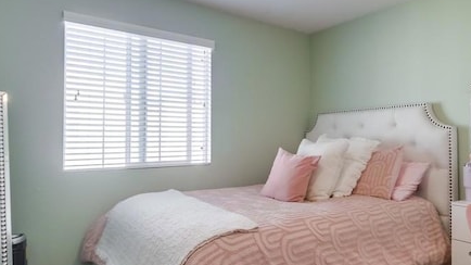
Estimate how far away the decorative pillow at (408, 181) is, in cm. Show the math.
Edge pixels: (419, 161), (397, 201)
Physical span ~ 35.2 cm
Span in the image = sqrt((419 - 397)**2 + (201 - 161)**2) = 46 px
Focal length ~ 330 px
Depth = focal length * physical span / span in the image = 330 * 35.2 / 46 = 252.5 cm
